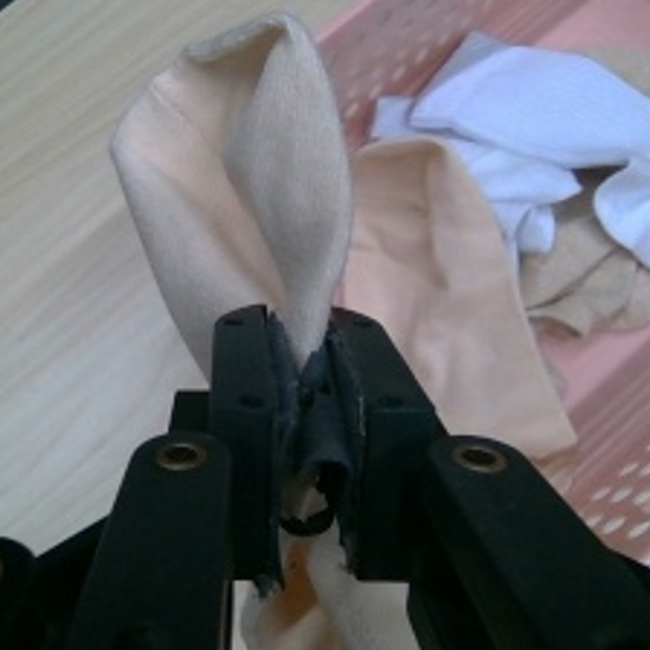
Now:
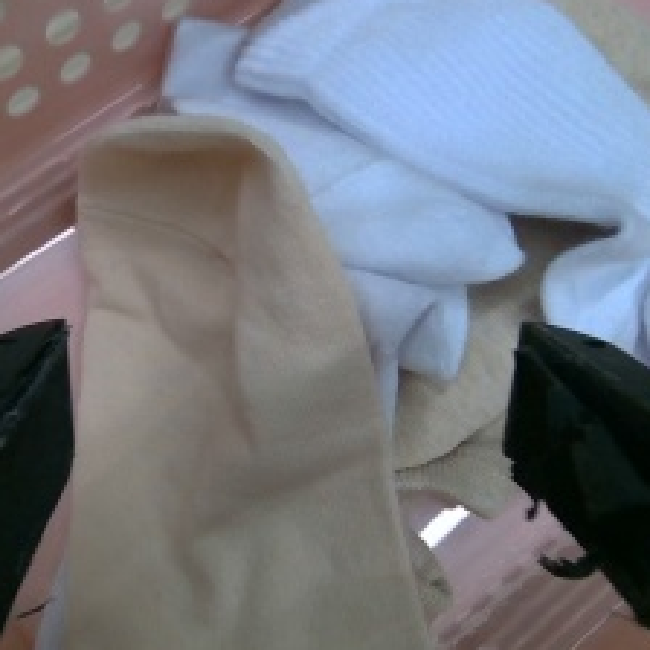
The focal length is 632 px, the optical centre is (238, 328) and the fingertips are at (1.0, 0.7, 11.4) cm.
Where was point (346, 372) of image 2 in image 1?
[490, 244]
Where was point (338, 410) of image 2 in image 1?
[488, 266]
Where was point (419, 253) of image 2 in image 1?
[520, 190]
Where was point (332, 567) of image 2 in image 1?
[493, 353]
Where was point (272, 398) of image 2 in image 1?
[454, 263]
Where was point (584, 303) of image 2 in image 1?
[624, 211]
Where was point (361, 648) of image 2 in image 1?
[514, 394]
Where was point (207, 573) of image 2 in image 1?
[426, 364]
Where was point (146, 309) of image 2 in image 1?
[376, 245]
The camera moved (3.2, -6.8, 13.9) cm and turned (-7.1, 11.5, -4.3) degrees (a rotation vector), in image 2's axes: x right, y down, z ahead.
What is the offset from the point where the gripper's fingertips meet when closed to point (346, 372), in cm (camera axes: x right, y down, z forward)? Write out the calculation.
Match in image 1: (490, 244)
Lens distortion: small
Corrected for the turn = (490, 244) rotated by (7.1, -11.5, 4.3) degrees = (364, 184)
Disparity in y = 184 - 372 = -188 px
Pixels from centre = 184 - 328 = -144 px
Depth = (focal length * move down - pixels from centre * move ahead) / disparity = (632 * (-6.8) - (-144) * 13.9) / (-188) = (-4297.6 - (-2001.6)) / (-188) = -2296 / (-188) = 12.2 cm
Right of the camera = (x - centre x) * depth / focal length = (346 - 238) * 12.2 / 632 = 2.1 cm
Down from the camera = (y - centre y) * depth / focal length = (372 - 328) * 12.2 / 632 = 0.8 cm
Offset = (right, down, depth) - fingertips = (2.1, 0.8, 12.2) - (1.0, 0.7, 11.4) = (1.1, 0.1, 0.8) cm
Between the fingers? maybe
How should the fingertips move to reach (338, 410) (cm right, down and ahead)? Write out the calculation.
Match in image 1: (488, 266)
Lens distortion: small
Corrected for the turn = (488, 266) rotated by (7.1, -11.5, 4.3) degrees = (360, 205)
Disparity in y = 205 - 410 = -205 px
Pixels from centre = 205 - 328 = -123 px
Depth = (focal length * move down - pixels from centre * move ahead) / disparity = (632 * (-6.8) - (-123) * 13.9) / (-205) = (-4297.6 - (-1709.7)) / (-205) = -2587.9 / (-205) = 12.6 cm
Right of the camera = (x - centre x) * depth / focal length = (338 - 238) * 12.6 / 632 = 2.0 cm
Down from the camera = (y - centre y) * depth / focal length = (410 - 328) * 12.6 / 632 = 1.6 cm
Offset = (right, down, depth) - fingertips = (2.0, 1.6, 12.6) - (1.0, 0.7, 11.4) = (1.0, 0.9, 1.2) cm
Between the fingers? maybe
